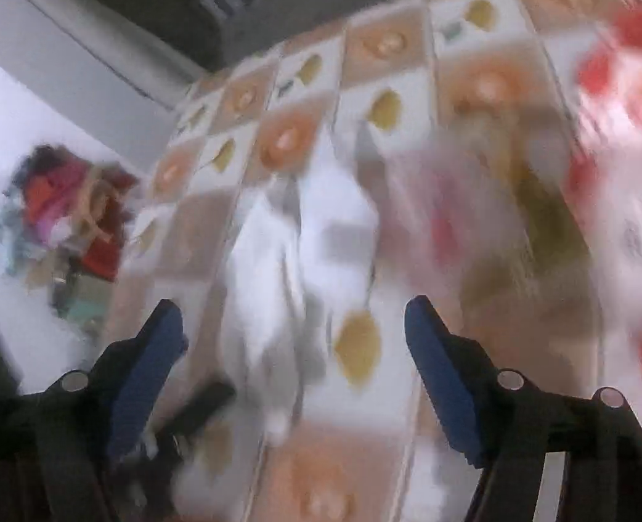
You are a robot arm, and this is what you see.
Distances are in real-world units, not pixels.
[INFO] Euclidean point (x=573, y=246)–point (x=365, y=266): 11.8cm
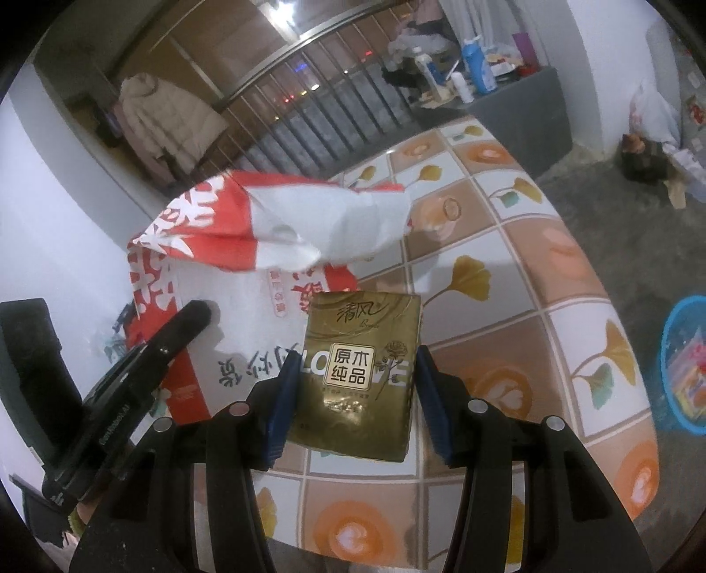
[INFO] Euclidean the gold tissue packet near (x=360, y=379)–point (x=579, y=262): 18.7cm
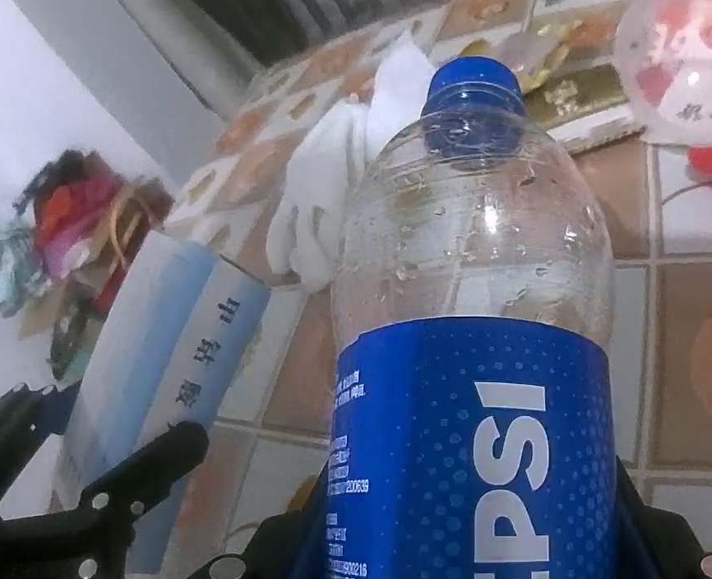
[INFO] Euclidean point (x=226, y=46)–point (x=553, y=240): 165.8cm
